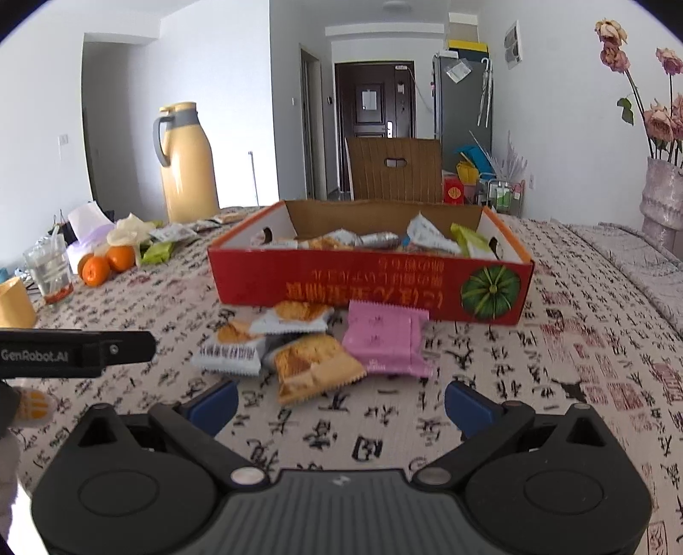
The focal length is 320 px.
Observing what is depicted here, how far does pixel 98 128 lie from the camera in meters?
2.65

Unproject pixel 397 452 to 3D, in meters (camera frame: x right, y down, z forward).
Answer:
(0.034, 0.089, 0.182)

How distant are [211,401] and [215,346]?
0.15 meters

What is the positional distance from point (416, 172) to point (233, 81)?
7.548ft

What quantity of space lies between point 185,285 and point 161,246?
0.17 meters

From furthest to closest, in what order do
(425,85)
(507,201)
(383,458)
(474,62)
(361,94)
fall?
1. (361,94)
2. (425,85)
3. (474,62)
4. (507,201)
5. (383,458)

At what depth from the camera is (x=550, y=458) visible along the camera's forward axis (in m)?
0.05

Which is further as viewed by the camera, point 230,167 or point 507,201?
point 230,167

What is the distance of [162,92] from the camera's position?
2.37 m

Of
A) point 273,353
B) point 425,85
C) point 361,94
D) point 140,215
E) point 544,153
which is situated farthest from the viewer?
point 361,94

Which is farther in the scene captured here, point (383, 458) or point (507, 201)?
point (507, 201)

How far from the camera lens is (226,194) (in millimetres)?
2886

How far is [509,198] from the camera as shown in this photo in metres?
1.75

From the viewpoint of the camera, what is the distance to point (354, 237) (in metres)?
0.44

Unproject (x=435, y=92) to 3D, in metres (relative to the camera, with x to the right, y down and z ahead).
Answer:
(0.897, -2.087, 2.453)

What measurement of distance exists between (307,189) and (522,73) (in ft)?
8.82

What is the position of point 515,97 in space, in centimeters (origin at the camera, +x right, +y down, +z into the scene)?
(125.6, -153.5, 167.4)

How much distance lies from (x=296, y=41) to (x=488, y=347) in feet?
12.33

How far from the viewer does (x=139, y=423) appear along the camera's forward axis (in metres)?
0.07

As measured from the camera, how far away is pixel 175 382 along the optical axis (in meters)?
0.24

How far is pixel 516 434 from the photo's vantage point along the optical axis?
2.72 inches

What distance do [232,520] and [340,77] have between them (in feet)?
17.03

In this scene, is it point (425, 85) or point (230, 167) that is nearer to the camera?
point (230, 167)
